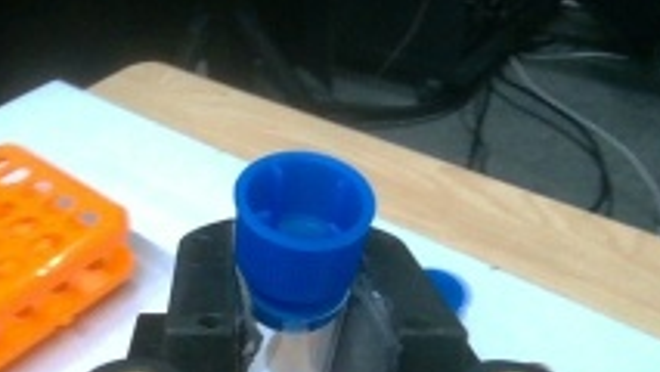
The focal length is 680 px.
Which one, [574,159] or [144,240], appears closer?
[144,240]

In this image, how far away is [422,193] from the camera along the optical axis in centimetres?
45.1

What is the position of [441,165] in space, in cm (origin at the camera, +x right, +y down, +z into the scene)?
(7.3, -1.3, 47.7)

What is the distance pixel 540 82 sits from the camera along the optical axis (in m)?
1.837

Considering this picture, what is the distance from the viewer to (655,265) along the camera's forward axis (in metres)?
0.394

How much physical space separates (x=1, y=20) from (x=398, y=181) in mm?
985

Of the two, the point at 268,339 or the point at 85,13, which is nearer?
the point at 268,339

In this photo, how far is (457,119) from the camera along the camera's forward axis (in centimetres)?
170.9

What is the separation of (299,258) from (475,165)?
152.0 cm

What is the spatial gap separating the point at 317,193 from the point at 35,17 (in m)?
1.326

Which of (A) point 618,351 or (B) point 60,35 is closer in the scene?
(A) point 618,351

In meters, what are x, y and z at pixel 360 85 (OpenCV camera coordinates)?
(0.066, -0.240, 1.689)

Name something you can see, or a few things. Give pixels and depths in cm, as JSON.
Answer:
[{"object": "blue cap", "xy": [305, 234], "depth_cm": 7.6}]

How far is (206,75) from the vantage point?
1597 mm

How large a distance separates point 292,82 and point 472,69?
452 mm

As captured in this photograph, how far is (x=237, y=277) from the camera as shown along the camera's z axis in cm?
8.0

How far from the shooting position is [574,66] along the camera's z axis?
1.897 metres

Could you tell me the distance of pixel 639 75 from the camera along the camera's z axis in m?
1.842
